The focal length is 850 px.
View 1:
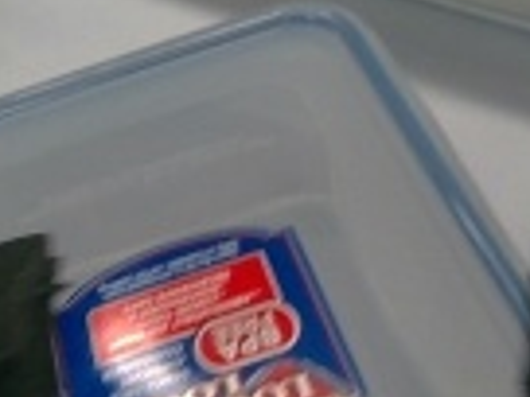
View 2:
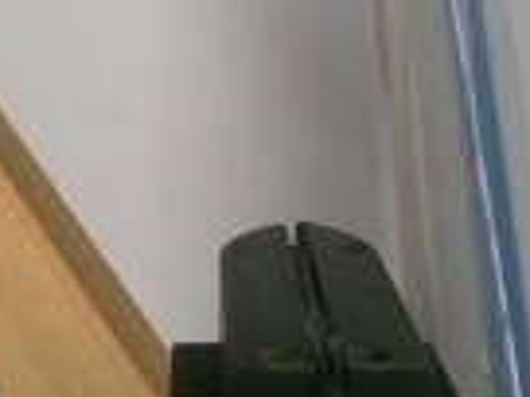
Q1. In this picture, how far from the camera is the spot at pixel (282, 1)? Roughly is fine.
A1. 20 cm

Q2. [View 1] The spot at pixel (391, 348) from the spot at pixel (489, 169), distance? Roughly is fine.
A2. 7 cm

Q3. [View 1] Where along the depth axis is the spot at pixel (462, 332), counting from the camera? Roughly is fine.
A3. 23 cm

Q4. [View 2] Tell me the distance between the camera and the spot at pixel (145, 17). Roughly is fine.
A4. 20 cm

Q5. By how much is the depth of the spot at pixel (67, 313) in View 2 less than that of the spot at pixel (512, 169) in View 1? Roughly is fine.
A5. 9 cm

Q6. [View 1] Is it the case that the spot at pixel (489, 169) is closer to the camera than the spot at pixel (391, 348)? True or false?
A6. false

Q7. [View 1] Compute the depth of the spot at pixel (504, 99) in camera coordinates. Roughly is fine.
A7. 29 cm

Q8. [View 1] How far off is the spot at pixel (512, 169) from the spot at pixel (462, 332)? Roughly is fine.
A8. 6 cm

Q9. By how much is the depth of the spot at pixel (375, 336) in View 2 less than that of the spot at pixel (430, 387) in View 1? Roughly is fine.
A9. 13 cm

